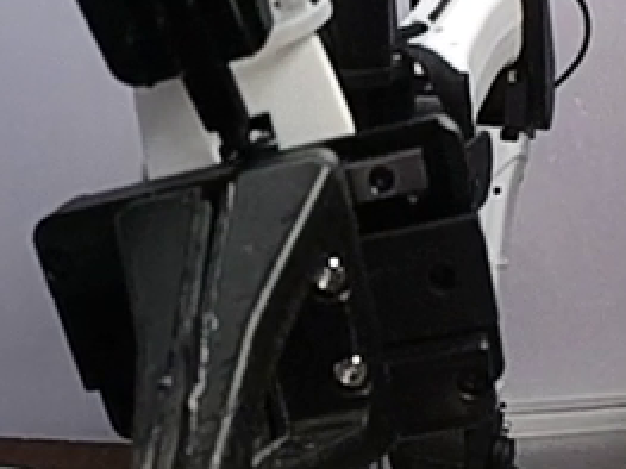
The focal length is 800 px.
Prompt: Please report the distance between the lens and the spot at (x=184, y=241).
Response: 14.9 cm.

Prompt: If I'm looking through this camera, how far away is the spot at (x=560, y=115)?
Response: 71.7 cm.

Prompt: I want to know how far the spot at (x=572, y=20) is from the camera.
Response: 68.7 cm.

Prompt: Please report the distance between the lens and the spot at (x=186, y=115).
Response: 17.9 cm.

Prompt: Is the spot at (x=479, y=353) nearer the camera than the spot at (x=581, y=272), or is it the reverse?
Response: The spot at (x=479, y=353).

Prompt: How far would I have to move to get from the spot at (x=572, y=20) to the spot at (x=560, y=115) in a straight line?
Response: 8.8 cm.

